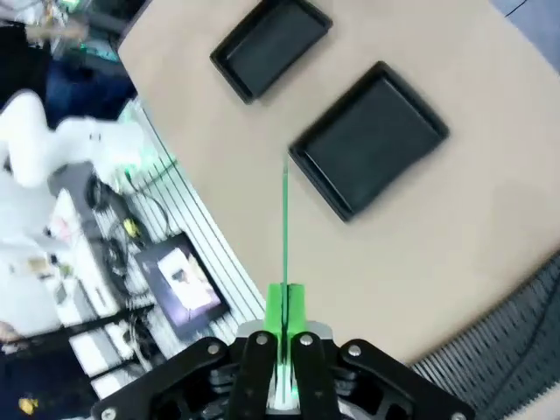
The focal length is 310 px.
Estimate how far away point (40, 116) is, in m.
0.57
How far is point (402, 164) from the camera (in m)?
0.40
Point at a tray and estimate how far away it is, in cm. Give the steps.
Location: (380, 127)
Edge pixels: (333, 105), (397, 176)
Span in pixels = √((397 - 333)² + (176 - 105)²) = 96 px
Actual span ≈ 13.1 cm
Distance from the camera = focal length · actual span / span in pixels = 310 · 13.1 / 96 = 42.3 cm
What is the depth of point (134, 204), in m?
0.88
